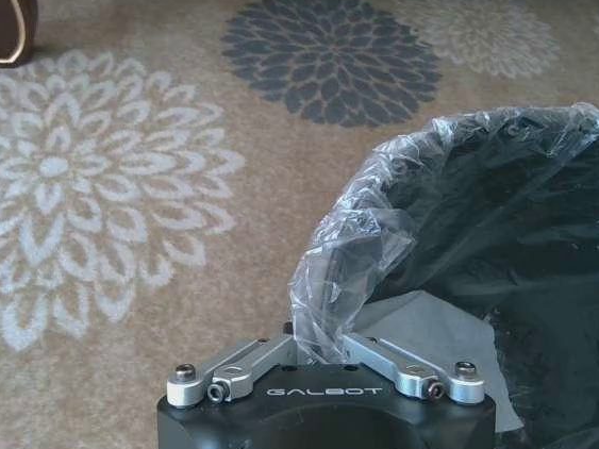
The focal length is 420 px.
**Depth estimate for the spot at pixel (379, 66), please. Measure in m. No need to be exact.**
About 0.72 m.

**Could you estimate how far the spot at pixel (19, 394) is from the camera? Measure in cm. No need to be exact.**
About 36 cm.

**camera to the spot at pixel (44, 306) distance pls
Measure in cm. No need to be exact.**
About 40 cm.

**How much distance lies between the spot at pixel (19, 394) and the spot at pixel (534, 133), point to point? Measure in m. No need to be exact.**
About 0.44 m.

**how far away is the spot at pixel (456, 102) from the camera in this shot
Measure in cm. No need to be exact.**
About 69 cm.

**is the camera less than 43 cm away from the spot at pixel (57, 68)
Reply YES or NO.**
NO.

